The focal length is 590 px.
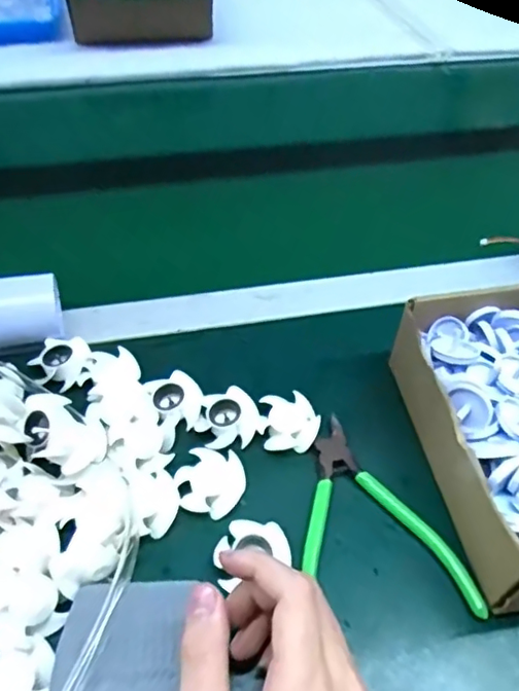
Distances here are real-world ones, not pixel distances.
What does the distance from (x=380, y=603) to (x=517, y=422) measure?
138 mm

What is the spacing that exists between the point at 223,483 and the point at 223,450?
0.90 inches

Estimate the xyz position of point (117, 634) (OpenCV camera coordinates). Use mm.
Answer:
(-71, 146, 302)

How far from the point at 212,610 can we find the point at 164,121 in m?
0.714

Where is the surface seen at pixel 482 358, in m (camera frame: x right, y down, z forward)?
(0.149, 0.008, 0.397)

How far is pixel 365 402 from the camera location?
1.457ft

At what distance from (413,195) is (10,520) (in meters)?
0.492

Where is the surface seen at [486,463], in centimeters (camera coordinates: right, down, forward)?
(13.0, 6.7, 34.2)

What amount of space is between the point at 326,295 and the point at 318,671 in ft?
1.028

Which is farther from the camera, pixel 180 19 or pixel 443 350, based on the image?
pixel 180 19

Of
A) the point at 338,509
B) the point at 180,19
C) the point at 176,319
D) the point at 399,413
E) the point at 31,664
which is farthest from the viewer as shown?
the point at 180,19

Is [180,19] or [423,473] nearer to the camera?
[423,473]

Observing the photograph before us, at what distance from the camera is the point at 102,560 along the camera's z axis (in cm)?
33.1

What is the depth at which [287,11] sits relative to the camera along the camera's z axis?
78.7 centimetres

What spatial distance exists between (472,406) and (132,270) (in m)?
0.343

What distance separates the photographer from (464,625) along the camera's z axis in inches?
13.70

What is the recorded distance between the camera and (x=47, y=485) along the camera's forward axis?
0.362 m

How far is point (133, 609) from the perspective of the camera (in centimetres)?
31.4

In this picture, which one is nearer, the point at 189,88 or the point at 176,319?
the point at 176,319

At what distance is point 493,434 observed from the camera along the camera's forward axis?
0.366 metres

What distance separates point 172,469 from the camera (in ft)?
1.272

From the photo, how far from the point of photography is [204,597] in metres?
0.286

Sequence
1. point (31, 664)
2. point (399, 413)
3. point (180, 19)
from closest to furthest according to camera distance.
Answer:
point (31, 664)
point (399, 413)
point (180, 19)
